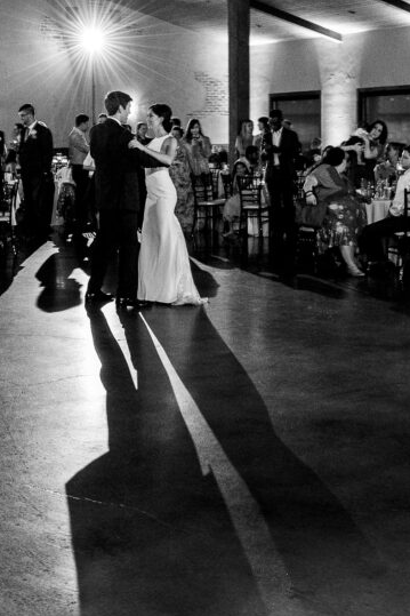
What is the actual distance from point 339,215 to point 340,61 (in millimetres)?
10165

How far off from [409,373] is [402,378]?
14cm

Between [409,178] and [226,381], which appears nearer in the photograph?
[226,381]

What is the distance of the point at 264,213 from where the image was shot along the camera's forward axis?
13575 mm

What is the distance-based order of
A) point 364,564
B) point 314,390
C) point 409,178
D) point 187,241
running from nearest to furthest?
point 364,564 → point 314,390 → point 409,178 → point 187,241

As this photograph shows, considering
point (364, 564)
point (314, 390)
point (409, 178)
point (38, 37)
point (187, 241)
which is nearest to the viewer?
point (364, 564)

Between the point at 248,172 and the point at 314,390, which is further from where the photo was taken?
the point at 248,172

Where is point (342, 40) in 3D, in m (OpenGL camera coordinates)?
(2.50, 4.88, -18.15)

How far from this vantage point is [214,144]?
64.5ft

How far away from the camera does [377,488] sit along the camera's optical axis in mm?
3430

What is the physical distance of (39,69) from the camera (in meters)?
17.0

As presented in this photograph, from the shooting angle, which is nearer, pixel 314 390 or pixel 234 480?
pixel 234 480

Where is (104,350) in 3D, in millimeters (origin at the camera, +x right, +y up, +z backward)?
(-566, -237, -5697)

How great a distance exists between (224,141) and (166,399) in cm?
1607

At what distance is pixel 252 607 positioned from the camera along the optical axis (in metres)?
2.57

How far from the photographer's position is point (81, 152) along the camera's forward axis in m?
12.2

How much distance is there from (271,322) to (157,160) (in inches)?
54.5

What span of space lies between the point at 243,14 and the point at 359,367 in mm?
8345

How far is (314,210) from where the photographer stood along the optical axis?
8.90m

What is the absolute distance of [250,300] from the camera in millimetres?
7473

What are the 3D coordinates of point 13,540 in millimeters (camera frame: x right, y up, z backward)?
(-569, -687, -3023)

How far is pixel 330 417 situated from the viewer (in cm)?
430

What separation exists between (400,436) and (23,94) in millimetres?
14016
